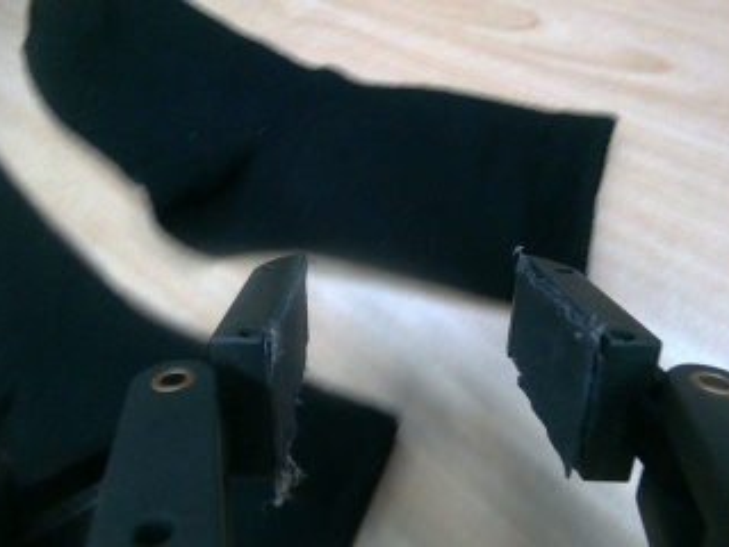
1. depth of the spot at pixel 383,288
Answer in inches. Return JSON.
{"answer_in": 6.0}
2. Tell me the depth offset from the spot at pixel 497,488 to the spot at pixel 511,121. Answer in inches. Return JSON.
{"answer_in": 1.8}
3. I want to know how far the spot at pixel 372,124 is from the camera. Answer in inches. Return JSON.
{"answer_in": 7.0}
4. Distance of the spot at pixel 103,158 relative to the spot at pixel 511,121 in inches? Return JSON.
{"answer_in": 5.9}
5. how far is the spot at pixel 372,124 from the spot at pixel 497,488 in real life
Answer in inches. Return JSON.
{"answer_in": 4.9}
